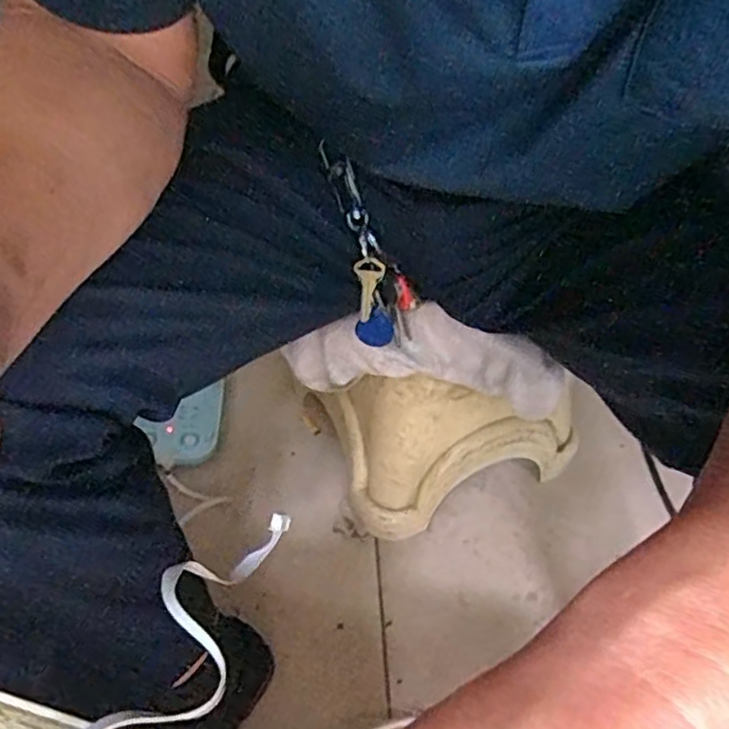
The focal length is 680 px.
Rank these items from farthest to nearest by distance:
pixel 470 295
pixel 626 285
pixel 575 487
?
pixel 575 487 → pixel 470 295 → pixel 626 285

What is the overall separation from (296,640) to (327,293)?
0.41 meters

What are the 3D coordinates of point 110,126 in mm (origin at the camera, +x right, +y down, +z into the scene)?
(-114, -106, 303)

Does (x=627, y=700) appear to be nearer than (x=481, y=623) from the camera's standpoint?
Yes

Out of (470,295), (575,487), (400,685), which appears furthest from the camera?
(575,487)

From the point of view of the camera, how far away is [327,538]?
78.3 cm

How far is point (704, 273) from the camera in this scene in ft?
1.28

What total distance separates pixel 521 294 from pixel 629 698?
1.263ft

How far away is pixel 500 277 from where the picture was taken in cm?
49.4

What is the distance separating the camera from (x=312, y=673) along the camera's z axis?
0.68 m

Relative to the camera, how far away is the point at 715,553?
0.14 m

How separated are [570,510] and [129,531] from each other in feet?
1.90

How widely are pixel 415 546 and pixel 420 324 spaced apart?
31.0cm

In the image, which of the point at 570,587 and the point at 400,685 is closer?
the point at 400,685

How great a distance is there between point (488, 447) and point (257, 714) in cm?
35.1

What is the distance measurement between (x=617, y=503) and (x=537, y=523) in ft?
0.35

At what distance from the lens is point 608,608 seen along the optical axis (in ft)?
0.46

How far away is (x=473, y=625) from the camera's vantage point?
72.6 cm

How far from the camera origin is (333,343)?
0.59 m

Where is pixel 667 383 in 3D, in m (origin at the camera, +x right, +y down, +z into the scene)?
(0.181, 0.011, 0.404)

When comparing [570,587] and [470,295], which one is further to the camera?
[570,587]

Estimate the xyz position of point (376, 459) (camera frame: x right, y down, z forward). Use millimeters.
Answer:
(13, 102, 727)

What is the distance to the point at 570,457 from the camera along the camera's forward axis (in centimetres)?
82.9
